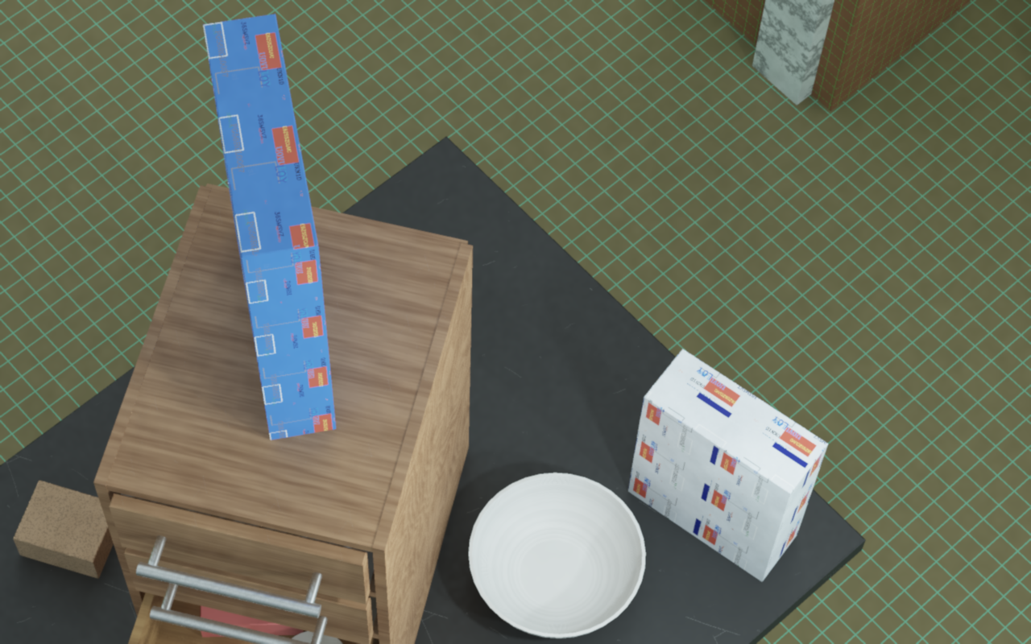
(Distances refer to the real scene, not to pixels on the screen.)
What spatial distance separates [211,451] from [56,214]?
1615 millimetres

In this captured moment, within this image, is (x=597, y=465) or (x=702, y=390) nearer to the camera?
(x=702, y=390)

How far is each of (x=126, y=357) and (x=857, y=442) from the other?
1.035m

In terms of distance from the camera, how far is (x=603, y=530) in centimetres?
223.5

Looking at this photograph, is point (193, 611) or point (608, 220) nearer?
point (193, 611)

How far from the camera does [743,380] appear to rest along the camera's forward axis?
328.4 cm

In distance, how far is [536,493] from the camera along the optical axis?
2.236 m

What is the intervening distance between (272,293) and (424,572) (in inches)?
22.08

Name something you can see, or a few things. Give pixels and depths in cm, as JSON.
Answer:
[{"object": "bowl", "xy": [556, 555], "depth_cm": 223.6}]

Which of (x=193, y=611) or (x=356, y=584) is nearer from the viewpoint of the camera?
(x=356, y=584)

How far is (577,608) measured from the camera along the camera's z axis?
221.0 cm

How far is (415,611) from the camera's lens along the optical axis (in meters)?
2.137

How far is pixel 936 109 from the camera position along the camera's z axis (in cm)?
350.9

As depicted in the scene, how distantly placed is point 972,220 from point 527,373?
4.226ft

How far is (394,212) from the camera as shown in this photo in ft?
7.929

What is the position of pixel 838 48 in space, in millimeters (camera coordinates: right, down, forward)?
(470, -397, 3372)

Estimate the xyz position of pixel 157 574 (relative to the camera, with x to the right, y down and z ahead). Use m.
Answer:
(-0.285, 0.201, 1.848)

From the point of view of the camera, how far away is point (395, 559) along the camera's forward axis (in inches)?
74.63
